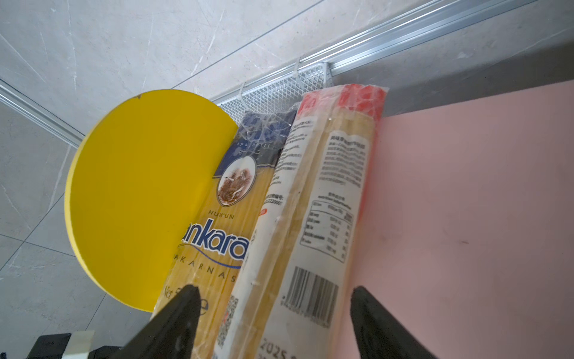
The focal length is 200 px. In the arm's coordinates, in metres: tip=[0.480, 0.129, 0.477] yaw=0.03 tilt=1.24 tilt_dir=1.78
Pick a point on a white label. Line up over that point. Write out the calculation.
White label: pixel (309, 301)
Spot straight below the gripper: (288, 303)
Error right in the picture ≈ 0.010 m
Error up in the picture ≈ 0.001 m
Picture right, in the arm's axes = (cos(yaw), sin(yaw)) = (cos(0.03), sin(0.03)) = (1.000, 0.030)
Picture up, in the arm's axes = (-sin(yaw), cos(yaw)) = (-0.030, 1.000)
Move = error right × picture right + error up × picture up = 0.010 × (1.000, 0.030) + 0.001 × (-0.030, 1.000) = (0.010, 0.001) m
New position = tip + move = (0.480, 0.129) + (0.010, 0.001) = (0.490, 0.130) m
Length of the move = √(0.010² + 0.001²) = 0.010 m
Lined up before the move (within 0.02 m)? 0.010 < 0.02, so yes
